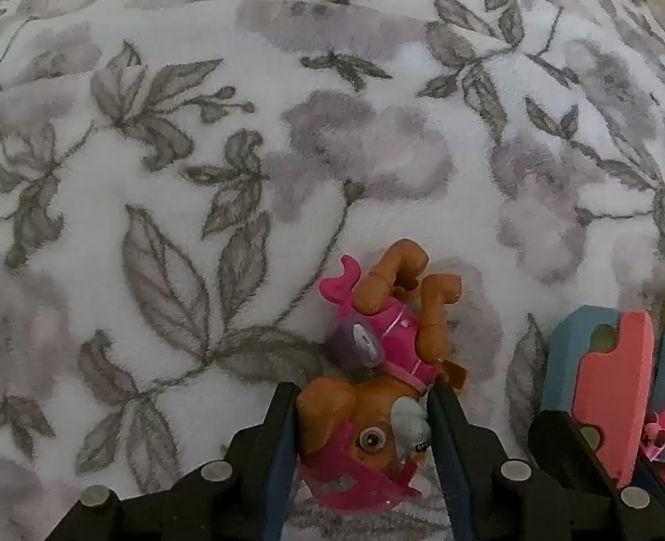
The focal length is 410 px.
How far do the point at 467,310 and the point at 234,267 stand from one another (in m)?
0.09

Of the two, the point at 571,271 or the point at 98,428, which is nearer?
the point at 98,428

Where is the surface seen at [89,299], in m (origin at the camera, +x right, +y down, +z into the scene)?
(-0.088, 0.010, 0.130)

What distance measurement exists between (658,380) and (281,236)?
0.18m

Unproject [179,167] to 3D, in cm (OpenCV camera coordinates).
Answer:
(-5.8, -3.9, 14.4)

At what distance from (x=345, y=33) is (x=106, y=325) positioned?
0.504 ft

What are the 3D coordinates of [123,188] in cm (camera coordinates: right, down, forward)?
(-7.9, -3.1, 14.0)

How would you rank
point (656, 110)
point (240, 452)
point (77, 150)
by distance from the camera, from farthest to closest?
point (656, 110)
point (77, 150)
point (240, 452)

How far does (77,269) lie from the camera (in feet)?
0.43

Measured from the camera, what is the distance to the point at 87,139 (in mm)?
142

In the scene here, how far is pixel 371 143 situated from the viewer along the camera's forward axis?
155 millimetres

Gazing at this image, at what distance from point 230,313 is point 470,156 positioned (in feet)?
0.37

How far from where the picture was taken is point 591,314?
0.428 feet

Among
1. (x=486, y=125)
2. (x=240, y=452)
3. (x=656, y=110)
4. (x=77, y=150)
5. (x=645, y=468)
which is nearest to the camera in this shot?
(x=240, y=452)

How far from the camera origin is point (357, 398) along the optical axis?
0.11m

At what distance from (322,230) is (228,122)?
0.06 m

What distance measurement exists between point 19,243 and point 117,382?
0.235 ft

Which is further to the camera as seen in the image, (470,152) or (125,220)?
(470,152)

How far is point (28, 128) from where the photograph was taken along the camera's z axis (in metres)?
0.14

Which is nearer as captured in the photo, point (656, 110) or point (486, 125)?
point (486, 125)

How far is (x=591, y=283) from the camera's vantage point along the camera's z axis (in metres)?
0.15

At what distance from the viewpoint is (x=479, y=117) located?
163 mm

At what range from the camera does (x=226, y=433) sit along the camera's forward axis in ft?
0.42
